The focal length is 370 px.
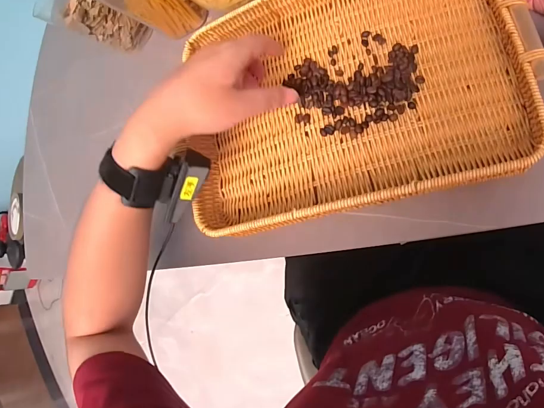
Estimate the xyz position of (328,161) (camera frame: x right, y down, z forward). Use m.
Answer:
(0.055, -0.042, 0.359)

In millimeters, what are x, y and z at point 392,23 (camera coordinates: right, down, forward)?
(114, -188, 329)

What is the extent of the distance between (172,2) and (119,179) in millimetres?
269

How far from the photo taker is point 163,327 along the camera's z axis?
1366 millimetres

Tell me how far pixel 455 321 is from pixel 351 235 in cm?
13.9

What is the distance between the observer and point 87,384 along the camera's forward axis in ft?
0.887

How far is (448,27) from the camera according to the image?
0.299 m

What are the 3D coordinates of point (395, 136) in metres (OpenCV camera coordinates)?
(0.114, -0.064, 0.325)

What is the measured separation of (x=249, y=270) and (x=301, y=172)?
1.032 meters

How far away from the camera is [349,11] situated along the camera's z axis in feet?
1.163

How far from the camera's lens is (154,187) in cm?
31.7

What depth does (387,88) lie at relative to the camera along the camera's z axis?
31.9 centimetres

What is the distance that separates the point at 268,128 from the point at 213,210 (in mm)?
108

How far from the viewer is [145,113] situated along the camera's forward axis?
0.290 meters

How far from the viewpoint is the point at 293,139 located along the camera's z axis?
1.243 feet

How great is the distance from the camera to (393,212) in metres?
0.327
